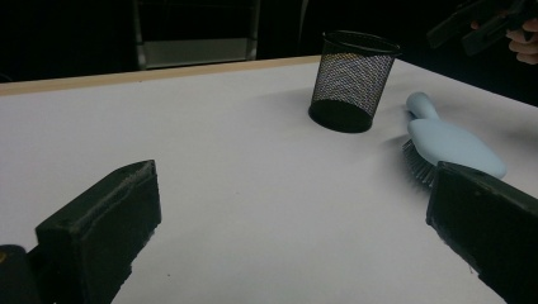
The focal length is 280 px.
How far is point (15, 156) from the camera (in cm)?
22.4
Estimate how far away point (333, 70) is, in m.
0.305
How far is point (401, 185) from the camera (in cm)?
25.7
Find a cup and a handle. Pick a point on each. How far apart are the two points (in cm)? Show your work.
Cup: pixel (359, 53), depth ≈ 28.0 cm
Handle: pixel (420, 107), depth ≈ 35.9 cm
Difference in the image plane ≈ 11.5 cm
Depth difference = 35.9 - 28.0 = 7.9 cm
Straight-line distance = sqrt(difference in the image plane^2 + depth difference^2) = sqrt(11.5^2 + 7.9^2) = 14.0 cm
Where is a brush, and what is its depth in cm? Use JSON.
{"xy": [442, 142], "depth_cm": 24.3}
